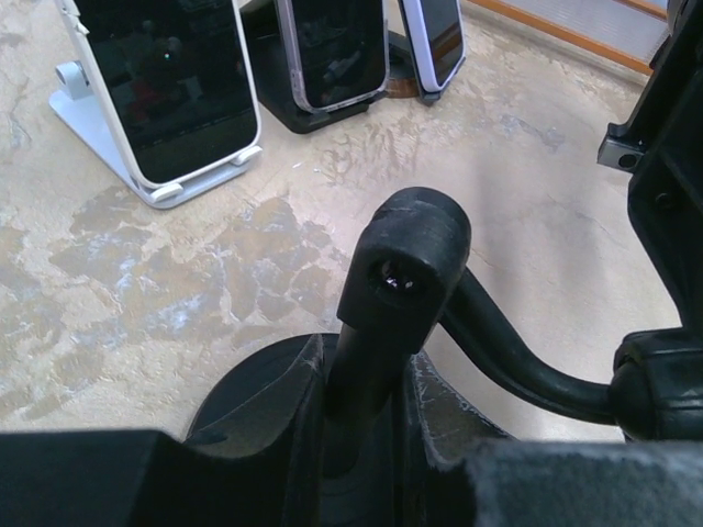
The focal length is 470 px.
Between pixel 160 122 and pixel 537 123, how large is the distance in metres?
0.29

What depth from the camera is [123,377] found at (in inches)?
8.19

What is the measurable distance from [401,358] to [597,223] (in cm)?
28.0

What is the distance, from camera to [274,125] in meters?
0.32

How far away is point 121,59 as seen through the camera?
0.21 m

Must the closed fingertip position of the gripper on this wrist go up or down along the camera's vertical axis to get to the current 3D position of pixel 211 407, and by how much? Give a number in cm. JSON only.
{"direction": "down", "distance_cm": 3.0}

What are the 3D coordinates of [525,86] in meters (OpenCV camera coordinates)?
(0.157, -0.160, 0.412)

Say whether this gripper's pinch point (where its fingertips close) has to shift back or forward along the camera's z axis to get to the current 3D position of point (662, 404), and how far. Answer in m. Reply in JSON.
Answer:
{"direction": "back", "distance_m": 0.047}

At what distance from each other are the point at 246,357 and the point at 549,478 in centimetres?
20.1

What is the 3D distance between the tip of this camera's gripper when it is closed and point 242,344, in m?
0.10

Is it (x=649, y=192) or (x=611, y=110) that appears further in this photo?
(x=611, y=110)

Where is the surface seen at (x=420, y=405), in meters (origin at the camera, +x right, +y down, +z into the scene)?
(0.013, 0.026, 0.086)

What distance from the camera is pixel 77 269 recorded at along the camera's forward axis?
235 millimetres

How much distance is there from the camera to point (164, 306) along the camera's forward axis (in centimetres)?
23.0

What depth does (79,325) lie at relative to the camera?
0.719 ft

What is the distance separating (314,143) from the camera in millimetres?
317

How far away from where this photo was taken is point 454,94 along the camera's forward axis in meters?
0.38

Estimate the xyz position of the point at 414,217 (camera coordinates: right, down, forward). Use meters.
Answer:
(0.011, -0.008, 0.081)

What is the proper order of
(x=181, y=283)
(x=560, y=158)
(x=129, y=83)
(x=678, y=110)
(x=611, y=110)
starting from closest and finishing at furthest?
(x=678, y=110), (x=129, y=83), (x=181, y=283), (x=560, y=158), (x=611, y=110)

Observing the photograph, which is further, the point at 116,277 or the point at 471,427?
the point at 116,277

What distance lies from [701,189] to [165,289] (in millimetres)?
223

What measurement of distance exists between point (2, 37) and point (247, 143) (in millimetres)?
193

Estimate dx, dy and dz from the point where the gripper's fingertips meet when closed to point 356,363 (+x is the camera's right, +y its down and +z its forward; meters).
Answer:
(-0.006, -0.006, -0.050)

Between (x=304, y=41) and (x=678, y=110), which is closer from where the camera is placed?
(x=678, y=110)

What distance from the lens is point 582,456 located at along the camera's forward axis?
0.03 metres

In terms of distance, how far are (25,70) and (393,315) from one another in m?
0.34

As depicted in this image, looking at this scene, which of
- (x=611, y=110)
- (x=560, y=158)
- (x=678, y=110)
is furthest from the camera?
(x=611, y=110)
